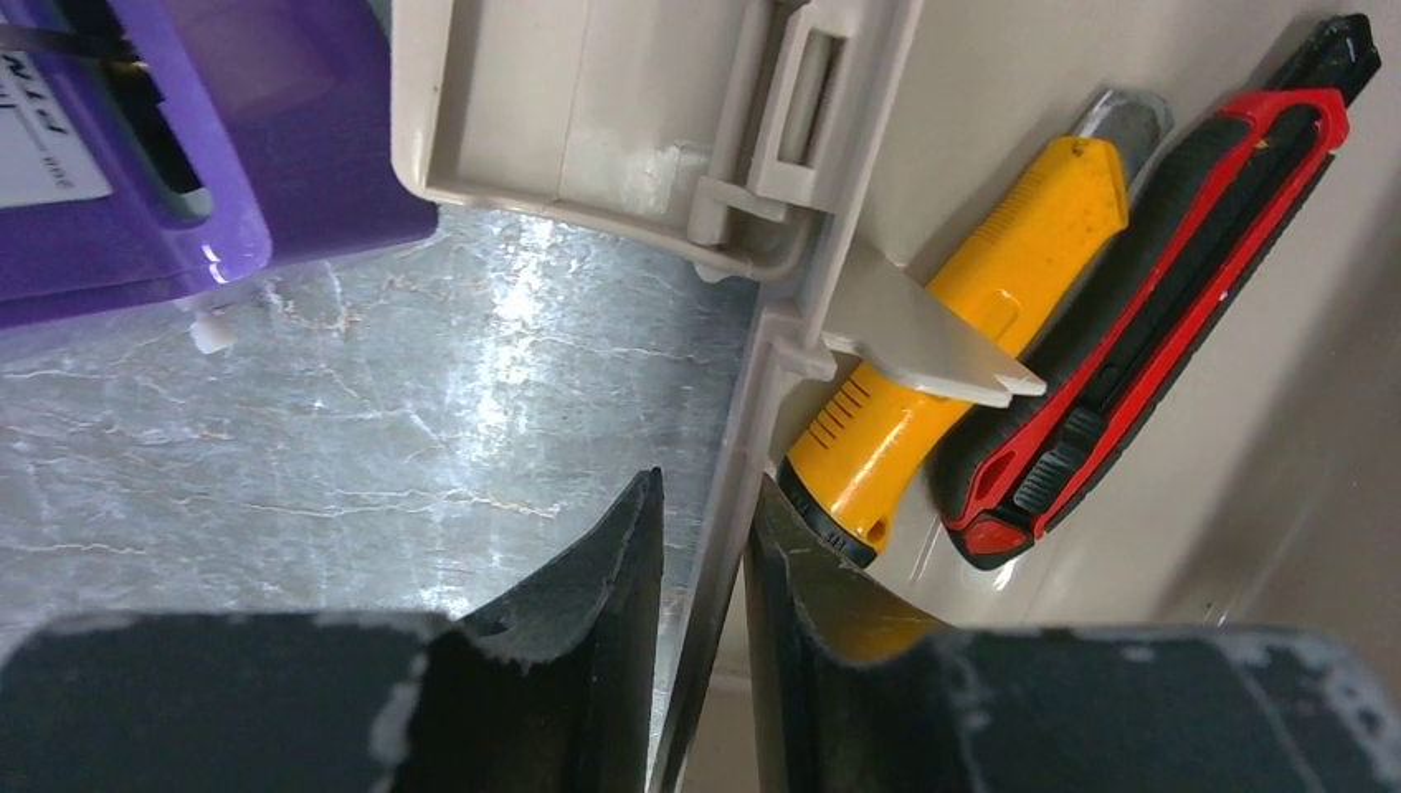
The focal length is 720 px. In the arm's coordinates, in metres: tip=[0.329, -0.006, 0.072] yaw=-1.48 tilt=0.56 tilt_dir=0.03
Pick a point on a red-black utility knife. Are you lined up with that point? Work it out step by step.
Red-black utility knife: pixel (1023, 455)
Where the gripper would land: (702, 487)
Offset right in the image ≈ 0.082 m
Offset up in the image ≈ -0.005 m, after correcting for the viewing angle (in raw pixels, the point is above the landing spot)
Image right, in the arm's axes = (cos(yaw), sin(yaw)) = (cos(-1.48), sin(-1.48)) = (0.091, -0.996)
Image up, in the arm's axes = (-sin(yaw), cos(yaw)) = (0.996, 0.091)
Move = offset right × image right + offset up × image up = 0.082 × (0.091, -0.996) + (-0.005) × (0.996, 0.091) = (0.002, -0.082) m
New position = tip + move = (0.329, -0.006) + (0.002, -0.082) = (0.331, -0.088) m
Length of the move = √(0.002² + (-0.082)²) = 0.082 m
Lined up (within 0.02 m)? 0.082 ≥ 0.02, so no
